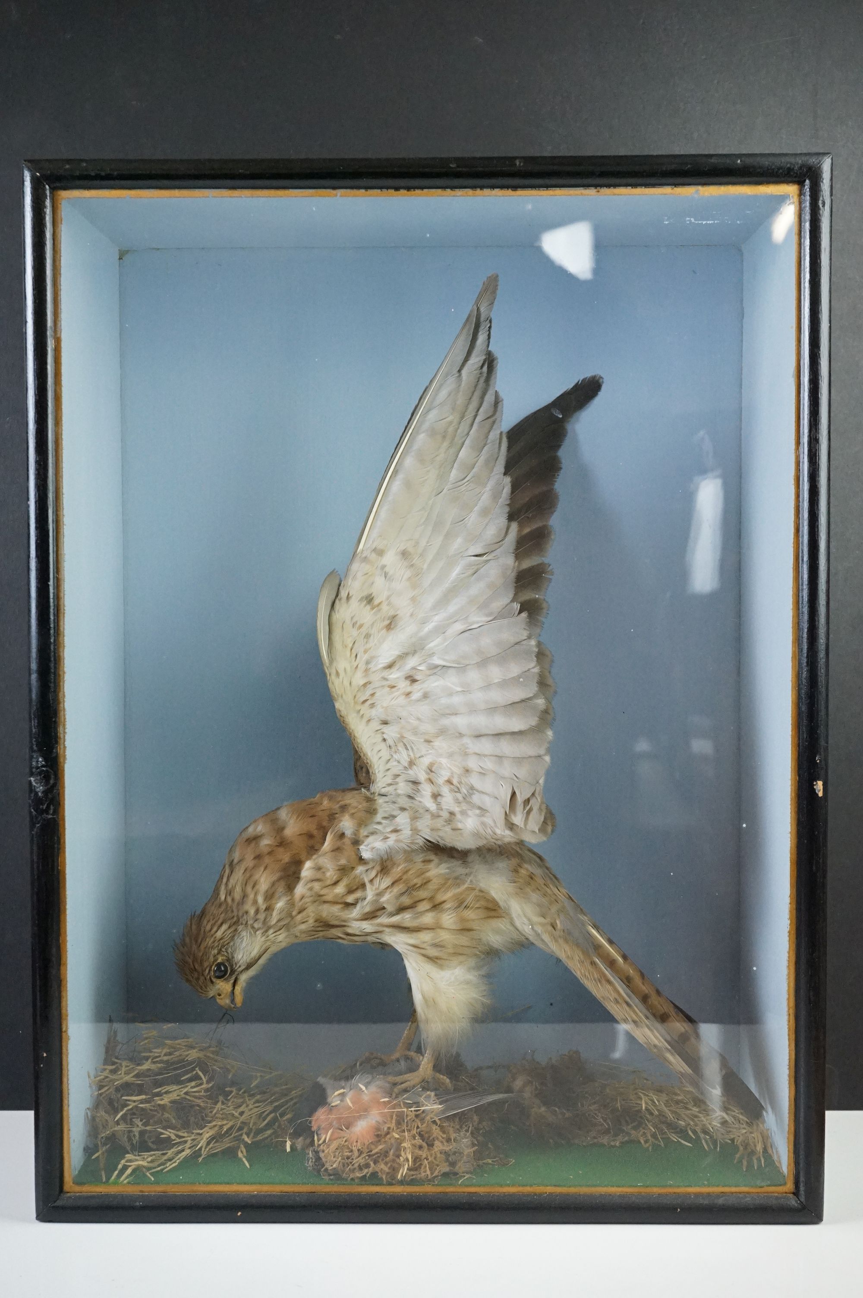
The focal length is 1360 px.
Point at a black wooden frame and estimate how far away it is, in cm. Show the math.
Location: (804, 723)
Edges: (414, 162), (461, 1214)
Span in pixels = √((461 - 414)² + (1214 - 162)²) = 1053 px
True span ≈ 50.0 cm
Depth = focal length · true span / span in pixels = 1360 · 50.0 / 1053 = 64.6 cm
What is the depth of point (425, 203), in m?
0.644
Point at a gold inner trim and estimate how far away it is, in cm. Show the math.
Location: (58, 579)
Edges: (354, 190), (479, 1186)
Span in pixels = √((479 - 354)² + (1186 - 190)²) = 1004 px
True span ≈ 47.2 cm
Depth = focal length · true span / span in pixels = 1360 · 47.2 / 1004 = 63.9 cm
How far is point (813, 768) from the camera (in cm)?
64.8
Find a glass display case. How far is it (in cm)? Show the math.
Location: (433, 688)
Edges: (433, 166), (433, 1210)
Span in pixels = 1210 - 166 = 1044 px
True span ≈ 50.8 cm
Depth = focal length · true span / span in pixels = 1360 · 50.8 / 1044 = 66.2 cm
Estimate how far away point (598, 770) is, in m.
0.670
